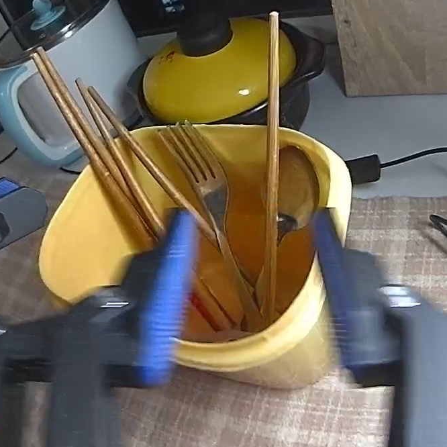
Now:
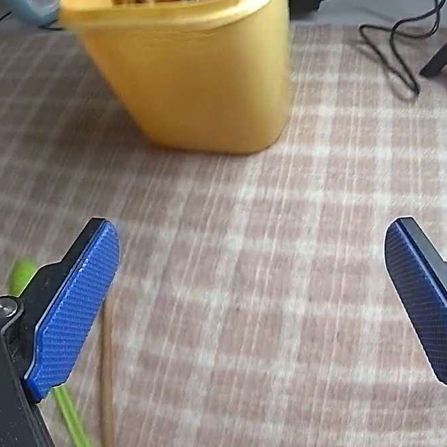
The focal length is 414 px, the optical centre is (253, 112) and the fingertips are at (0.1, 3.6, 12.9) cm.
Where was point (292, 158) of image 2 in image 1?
[342, 396]
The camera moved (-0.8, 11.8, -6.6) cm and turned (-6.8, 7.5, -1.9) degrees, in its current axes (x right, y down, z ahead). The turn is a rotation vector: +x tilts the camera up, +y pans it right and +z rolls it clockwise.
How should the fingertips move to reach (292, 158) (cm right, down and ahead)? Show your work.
In image 1: (342, 396)
Lens distortion: too large to triangulate
Depth ≈ 29.9 cm
Right of the camera = (x - centre x) × depth / focal length = (292 - 253) × 29.9 / 414 = 2.8 cm
Down from the camera = (y - centre y) × depth / focal length = (158 - 112) × 29.9 / 414 = 3.3 cm
From the fingertips = (right, down, depth) - fingertips = (2.8, 3.3, 29.9) - (0.1, 3.6, 12.9) = (2.7, -0.3, 17.0) cm
Would closing now pinch that exact spot? no
